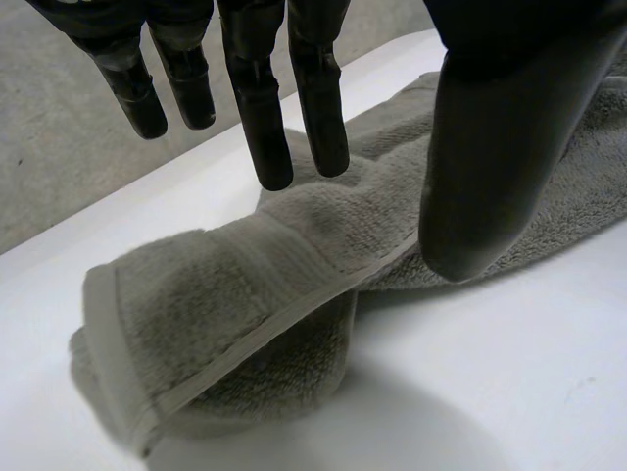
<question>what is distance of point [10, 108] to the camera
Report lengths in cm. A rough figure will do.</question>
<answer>Approx. 53 cm</answer>
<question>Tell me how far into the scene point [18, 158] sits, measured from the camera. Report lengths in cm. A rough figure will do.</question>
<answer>Approx. 55 cm</answer>
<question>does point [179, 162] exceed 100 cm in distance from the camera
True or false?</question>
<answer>False</answer>
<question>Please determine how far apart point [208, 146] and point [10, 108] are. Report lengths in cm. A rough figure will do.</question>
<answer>Approx. 28 cm</answer>
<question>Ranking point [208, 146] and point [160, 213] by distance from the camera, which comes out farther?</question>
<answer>Point [208, 146]</answer>
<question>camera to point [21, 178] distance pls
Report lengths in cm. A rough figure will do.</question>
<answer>Approx. 56 cm</answer>
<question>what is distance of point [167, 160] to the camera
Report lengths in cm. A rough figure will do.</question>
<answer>Approx. 68 cm</answer>
